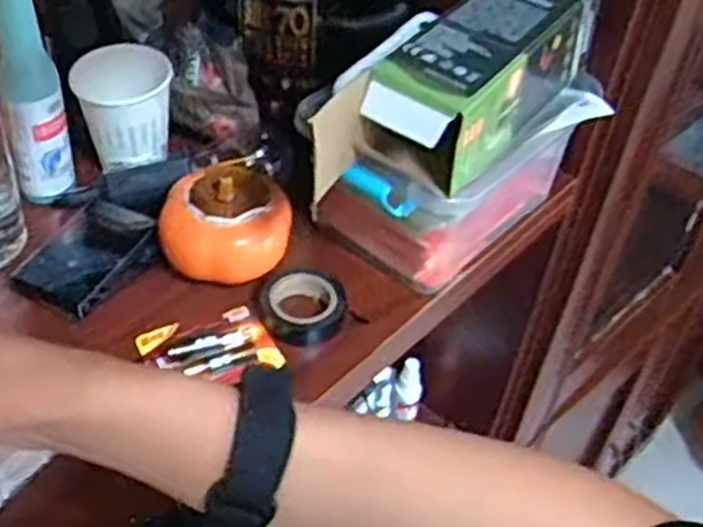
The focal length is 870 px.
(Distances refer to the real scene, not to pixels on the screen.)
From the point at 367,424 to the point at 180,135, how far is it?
416mm

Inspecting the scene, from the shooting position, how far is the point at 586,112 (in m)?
0.614

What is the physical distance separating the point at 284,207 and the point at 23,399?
317 mm

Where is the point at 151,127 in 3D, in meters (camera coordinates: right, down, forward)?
(-0.153, -0.104, 0.647)

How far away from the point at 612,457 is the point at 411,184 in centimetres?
109.3

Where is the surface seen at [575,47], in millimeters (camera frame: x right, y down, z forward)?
(152, -148, 608)

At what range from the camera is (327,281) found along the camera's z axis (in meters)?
0.594

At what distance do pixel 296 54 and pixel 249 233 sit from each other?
0.145 meters

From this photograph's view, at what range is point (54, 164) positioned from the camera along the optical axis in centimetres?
63.1

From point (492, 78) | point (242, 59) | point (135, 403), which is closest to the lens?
point (135, 403)

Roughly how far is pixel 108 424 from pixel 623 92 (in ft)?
1.665

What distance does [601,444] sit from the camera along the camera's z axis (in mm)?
1470

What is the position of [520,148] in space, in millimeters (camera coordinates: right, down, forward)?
(112, -77, 590)

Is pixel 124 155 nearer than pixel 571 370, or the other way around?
pixel 124 155

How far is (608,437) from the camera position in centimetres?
145.1

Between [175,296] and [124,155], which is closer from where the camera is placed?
[175,296]

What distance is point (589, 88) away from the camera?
2.111 ft

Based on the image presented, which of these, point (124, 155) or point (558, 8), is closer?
point (558, 8)

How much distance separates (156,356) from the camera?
551 millimetres

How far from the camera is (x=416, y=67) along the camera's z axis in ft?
1.677

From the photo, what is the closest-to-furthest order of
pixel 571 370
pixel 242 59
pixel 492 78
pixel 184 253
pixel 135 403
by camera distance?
pixel 135 403, pixel 492 78, pixel 184 253, pixel 242 59, pixel 571 370

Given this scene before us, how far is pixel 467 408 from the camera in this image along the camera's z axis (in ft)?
3.462

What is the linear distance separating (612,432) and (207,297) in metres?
1.034
